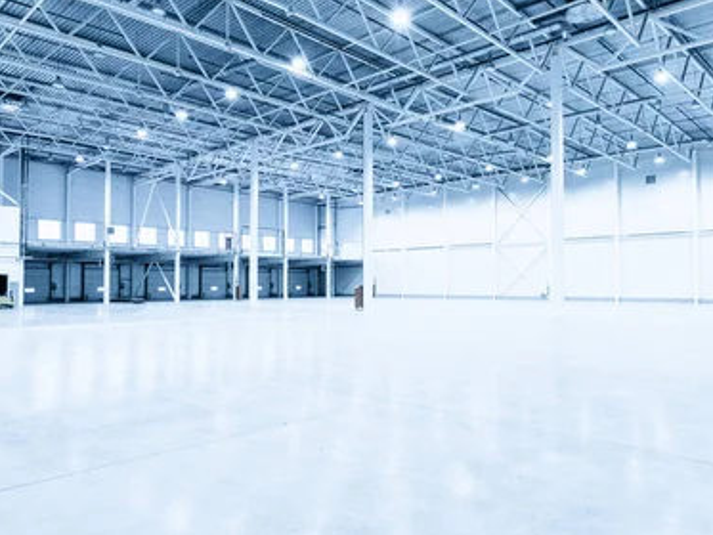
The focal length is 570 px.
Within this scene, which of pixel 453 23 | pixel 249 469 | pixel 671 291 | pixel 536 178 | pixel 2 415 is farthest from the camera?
pixel 536 178

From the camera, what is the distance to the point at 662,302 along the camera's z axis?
2921 centimetres

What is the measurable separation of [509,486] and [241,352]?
7379 mm

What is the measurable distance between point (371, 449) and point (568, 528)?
165cm

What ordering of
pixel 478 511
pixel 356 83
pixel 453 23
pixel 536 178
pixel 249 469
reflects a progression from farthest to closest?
pixel 536 178
pixel 356 83
pixel 453 23
pixel 249 469
pixel 478 511

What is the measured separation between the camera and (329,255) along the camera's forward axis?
45.9 metres

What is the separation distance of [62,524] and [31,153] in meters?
37.8

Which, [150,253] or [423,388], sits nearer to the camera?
[423,388]

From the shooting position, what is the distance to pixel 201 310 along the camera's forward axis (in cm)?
2654

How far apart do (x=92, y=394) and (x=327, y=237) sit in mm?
43124

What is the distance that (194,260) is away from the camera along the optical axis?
45750 mm

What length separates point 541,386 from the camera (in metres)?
6.21

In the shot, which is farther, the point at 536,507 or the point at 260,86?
the point at 260,86

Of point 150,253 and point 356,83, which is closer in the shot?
point 356,83

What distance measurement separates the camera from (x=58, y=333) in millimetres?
14850

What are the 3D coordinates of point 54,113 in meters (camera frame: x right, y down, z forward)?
(-13.81, -7.18, 27.56)

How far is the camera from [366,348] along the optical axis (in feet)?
33.8

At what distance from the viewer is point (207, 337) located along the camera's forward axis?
13.1 metres

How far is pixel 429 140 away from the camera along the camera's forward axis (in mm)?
31098

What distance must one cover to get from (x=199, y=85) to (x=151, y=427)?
2081 cm

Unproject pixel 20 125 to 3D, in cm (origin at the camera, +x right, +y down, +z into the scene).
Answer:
(-1647, -712, 2971)

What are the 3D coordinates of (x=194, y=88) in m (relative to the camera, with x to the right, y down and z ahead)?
(-6.58, -7.39, 23.84)

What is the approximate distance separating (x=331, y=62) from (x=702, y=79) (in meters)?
14.0
